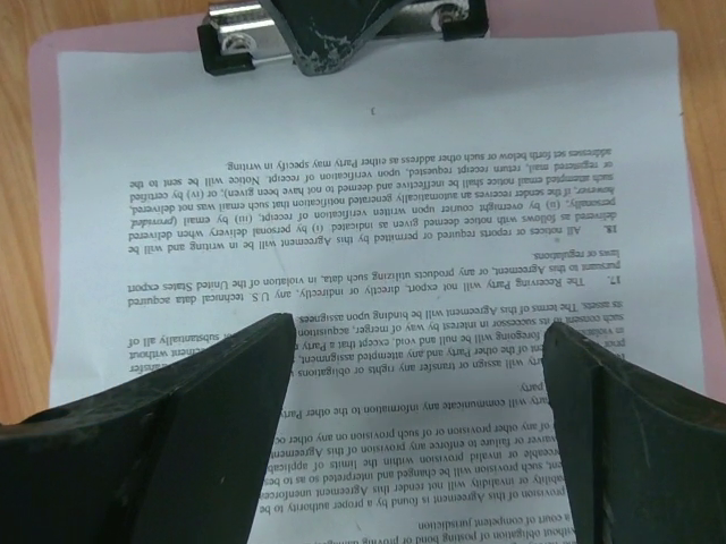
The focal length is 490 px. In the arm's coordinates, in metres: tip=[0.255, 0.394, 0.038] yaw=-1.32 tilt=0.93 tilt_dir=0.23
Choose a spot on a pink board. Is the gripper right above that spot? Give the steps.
Pink board: pixel (41, 170)
Where the gripper would land: (417, 323)
Gap right in the picture ≈ -0.134 m
Gap up in the picture ≈ 0.055 m
Picture right, in the arm's axes = (cos(yaw), sin(yaw)) = (cos(-1.32), sin(-1.32)) = (0.248, -0.969)
Picture up, in the arm's axes = (-sin(yaw), cos(yaw)) = (0.969, 0.248)
Move = gap right × picture right + gap up × picture up = -0.134 × (0.248, -0.969) + 0.055 × (0.969, 0.248) = (0.020, 0.143) m
New position = tip + move = (0.255, 0.394) + (0.020, 0.143) = (0.275, 0.537) m
Distance to move = √(0.020² + 0.143²) = 0.144 m
Lined up (within 0.02 m)? 0.144 ≥ 0.02, so no
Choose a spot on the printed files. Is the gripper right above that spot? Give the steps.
Printed files: pixel (380, 193)
Where the gripper would land: (417, 323)
Gap right in the picture ≈ -0.012 m
Gap up in the picture ≈ 0.045 m
Picture right, in the arm's axes = (cos(yaw), sin(yaw)) = (cos(-1.32), sin(-1.32)) = (0.248, -0.969)
Picture up, in the arm's axes = (-sin(yaw), cos(yaw)) = (0.969, 0.248)
Move = gap right × picture right + gap up × picture up = -0.012 × (0.248, -0.969) + 0.045 × (0.969, 0.248) = (0.041, 0.023) m
New position = tip + move = (0.255, 0.394) + (0.041, 0.023) = (0.296, 0.417) m
Distance to move = √(0.041² + 0.023²) = 0.047 m
Lined up (within 0.02 m)? 0.047 ≥ 0.02, so no
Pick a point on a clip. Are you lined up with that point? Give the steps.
Clip: pixel (243, 27)
Where the gripper would land: (417, 323)
Gap right in the picture ≈ -0.059 m
Gap up in the picture ≈ 0.102 m
Picture right, in the arm's axes = (cos(yaw), sin(yaw)) = (cos(-1.32), sin(-1.32)) = (0.248, -0.969)
Picture up, in the arm's axes = (-sin(yaw), cos(yaw)) = (0.969, 0.248)
Move = gap right × picture right + gap up × picture up = -0.059 × (0.248, -0.969) + 0.102 × (0.969, 0.248) = (0.084, 0.082) m
New position = tip + move = (0.255, 0.394) + (0.084, 0.082) = (0.339, 0.476) m
Distance to move = √(0.084² + 0.082²) = 0.117 m
Lined up (within 0.02 m)? 0.117 ≥ 0.02, so no
